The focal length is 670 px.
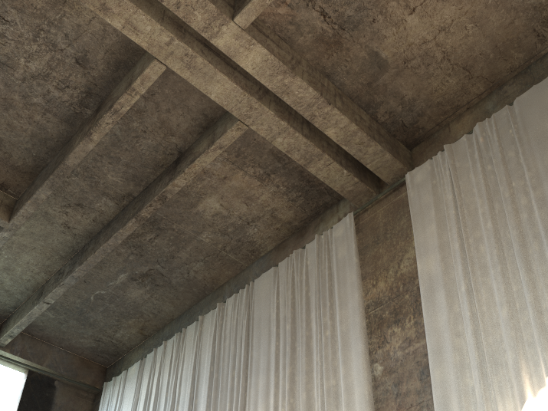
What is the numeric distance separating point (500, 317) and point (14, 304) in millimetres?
10419

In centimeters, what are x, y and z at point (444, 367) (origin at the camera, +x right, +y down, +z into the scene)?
(204, 192, 779)

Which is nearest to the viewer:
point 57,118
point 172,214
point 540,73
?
point 540,73

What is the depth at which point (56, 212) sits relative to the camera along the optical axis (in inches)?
480

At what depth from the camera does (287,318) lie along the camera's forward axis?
35.4 feet

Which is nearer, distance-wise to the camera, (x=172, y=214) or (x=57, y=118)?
(x=57, y=118)

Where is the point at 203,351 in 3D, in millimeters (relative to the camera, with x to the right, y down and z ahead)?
(-1321, 2708, 12405)

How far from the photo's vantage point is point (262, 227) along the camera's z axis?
1229cm

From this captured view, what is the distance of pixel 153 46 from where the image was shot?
9195 millimetres

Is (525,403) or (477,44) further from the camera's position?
(477,44)

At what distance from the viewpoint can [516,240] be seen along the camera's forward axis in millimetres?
7920

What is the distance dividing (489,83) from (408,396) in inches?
188

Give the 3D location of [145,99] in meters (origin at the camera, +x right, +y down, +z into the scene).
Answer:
(-1.89, -1.54, 10.45)

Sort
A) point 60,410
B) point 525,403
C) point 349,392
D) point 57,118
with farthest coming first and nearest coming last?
1. point 60,410
2. point 57,118
3. point 349,392
4. point 525,403

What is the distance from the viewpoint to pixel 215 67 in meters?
9.39

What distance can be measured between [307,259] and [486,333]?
421cm

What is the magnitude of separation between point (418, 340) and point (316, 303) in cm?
218

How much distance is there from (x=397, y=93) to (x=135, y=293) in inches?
268

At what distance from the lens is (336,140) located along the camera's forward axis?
10148 mm

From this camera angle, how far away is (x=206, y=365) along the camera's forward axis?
1204 cm

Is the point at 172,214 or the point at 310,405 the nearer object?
the point at 310,405

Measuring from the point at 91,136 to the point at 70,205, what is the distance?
7.39 feet

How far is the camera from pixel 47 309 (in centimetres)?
1424
